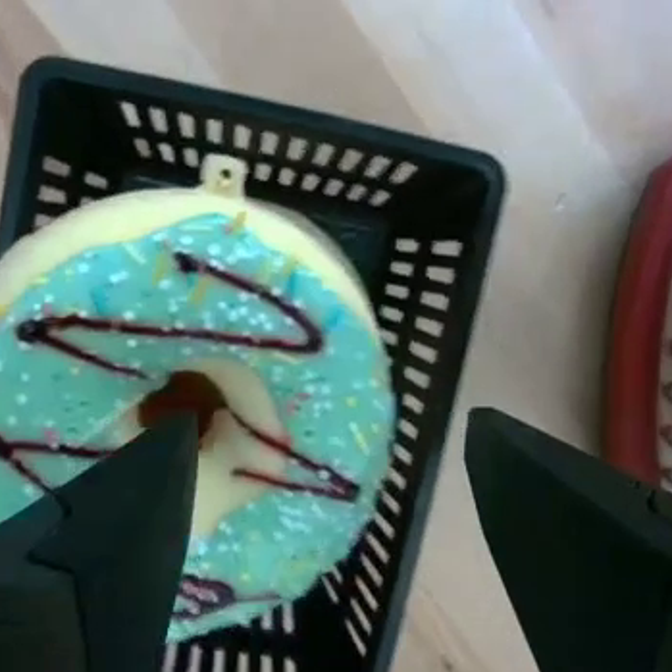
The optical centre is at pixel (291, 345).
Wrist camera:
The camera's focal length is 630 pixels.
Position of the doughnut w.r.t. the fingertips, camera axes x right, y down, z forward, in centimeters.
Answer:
(-3.3, -1.1, -0.3)
